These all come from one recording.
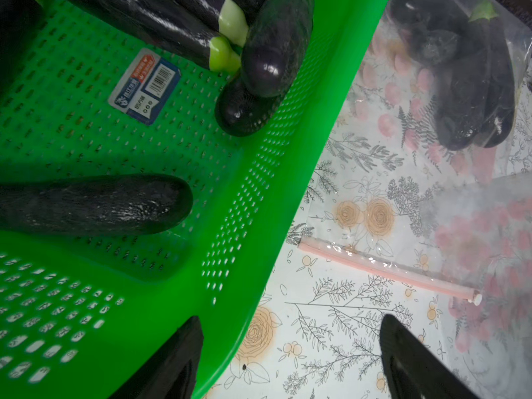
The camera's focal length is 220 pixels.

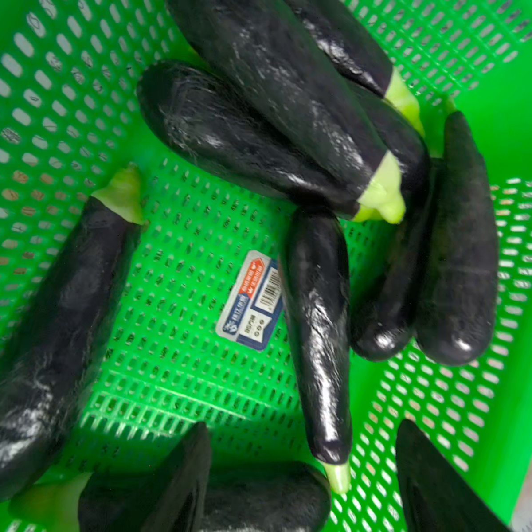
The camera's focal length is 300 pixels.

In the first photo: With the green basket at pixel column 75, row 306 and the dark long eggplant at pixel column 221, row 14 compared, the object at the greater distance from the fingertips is the dark long eggplant.
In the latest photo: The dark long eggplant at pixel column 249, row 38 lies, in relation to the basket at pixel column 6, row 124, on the right side of it in the image.
